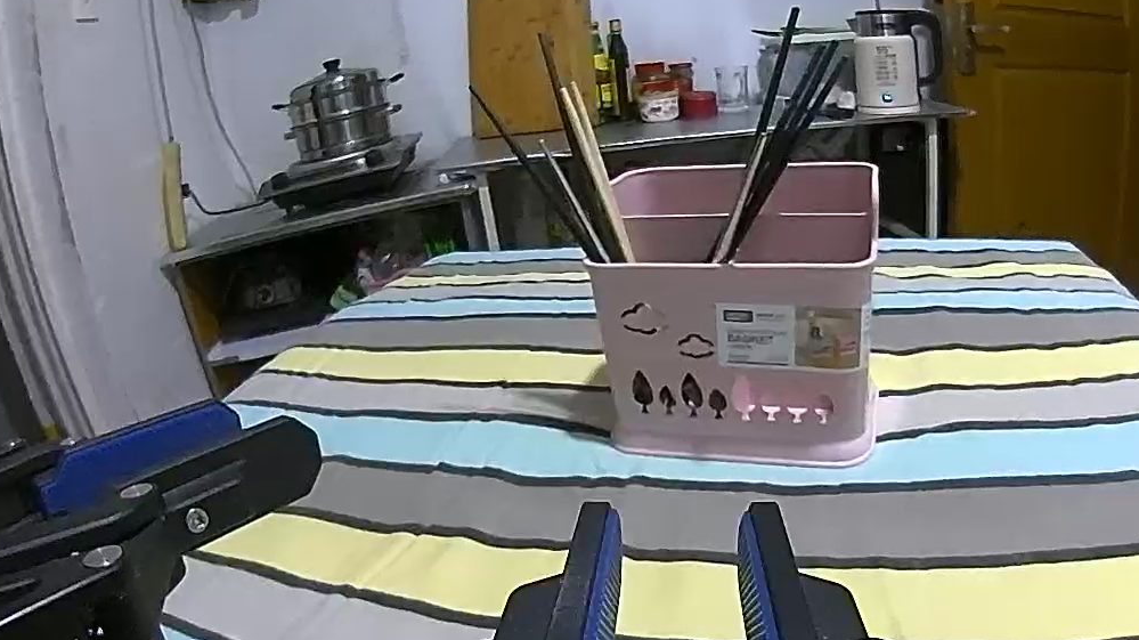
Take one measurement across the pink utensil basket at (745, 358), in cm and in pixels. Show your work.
True size ≈ 13.7 cm
Edges: (598, 313), (869, 313)
Size in pixels = 869 − 598 = 271 px
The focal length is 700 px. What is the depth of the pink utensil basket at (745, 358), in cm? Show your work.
Depth = focal length × true size ÷ size in pixels = 700 × 13.7 ÷ 271 = 35.4 cm
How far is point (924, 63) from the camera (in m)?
1.423
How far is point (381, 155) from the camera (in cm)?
130.0
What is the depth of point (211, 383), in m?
1.376
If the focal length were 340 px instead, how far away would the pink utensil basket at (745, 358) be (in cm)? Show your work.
Depth = focal length × true size ÷ size in pixels = 340 × 13.7 ÷ 271 = 17.2 cm
